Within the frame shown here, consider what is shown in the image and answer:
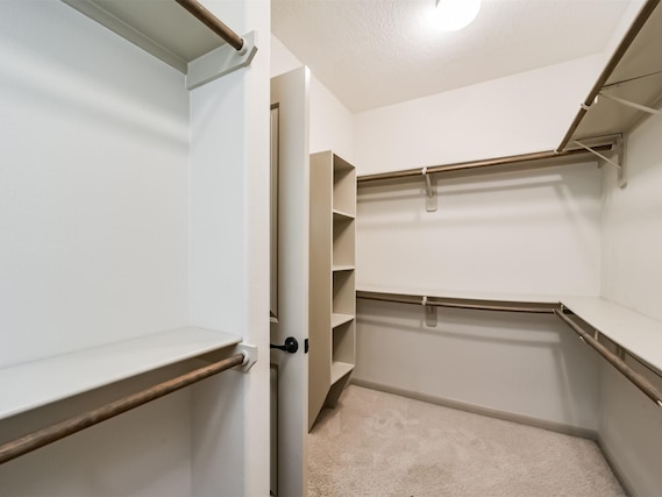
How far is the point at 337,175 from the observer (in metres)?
2.21

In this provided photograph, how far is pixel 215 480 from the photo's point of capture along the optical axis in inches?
39.2

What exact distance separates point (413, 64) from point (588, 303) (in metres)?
1.90

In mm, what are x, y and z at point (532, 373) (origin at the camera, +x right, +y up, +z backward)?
(1454, -895, -1971)

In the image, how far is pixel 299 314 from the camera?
1202 millimetres

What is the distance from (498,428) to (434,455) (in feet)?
1.95

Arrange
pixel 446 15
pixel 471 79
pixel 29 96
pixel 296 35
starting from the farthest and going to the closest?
pixel 471 79
pixel 296 35
pixel 446 15
pixel 29 96

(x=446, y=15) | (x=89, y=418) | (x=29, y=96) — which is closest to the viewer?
(x=89, y=418)

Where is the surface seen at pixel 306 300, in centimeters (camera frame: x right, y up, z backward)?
(-10, -22, -121)

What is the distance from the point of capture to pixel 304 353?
1.18 m

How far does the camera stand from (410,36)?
67.9 inches

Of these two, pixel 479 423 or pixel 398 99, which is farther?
pixel 398 99

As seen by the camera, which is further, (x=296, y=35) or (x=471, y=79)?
(x=471, y=79)

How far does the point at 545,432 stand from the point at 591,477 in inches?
15.4

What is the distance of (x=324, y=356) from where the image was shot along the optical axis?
1795 mm

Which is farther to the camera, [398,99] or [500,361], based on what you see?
[398,99]

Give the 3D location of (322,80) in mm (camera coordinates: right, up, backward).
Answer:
(-54, 1319, -2244)

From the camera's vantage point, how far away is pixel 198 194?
1.05 m

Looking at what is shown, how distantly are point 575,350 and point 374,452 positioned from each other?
4.94ft

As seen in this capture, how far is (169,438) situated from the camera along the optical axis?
3.33 feet

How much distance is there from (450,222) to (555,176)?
0.75 metres

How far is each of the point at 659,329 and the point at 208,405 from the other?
1706mm

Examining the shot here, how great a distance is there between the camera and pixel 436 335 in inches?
90.2
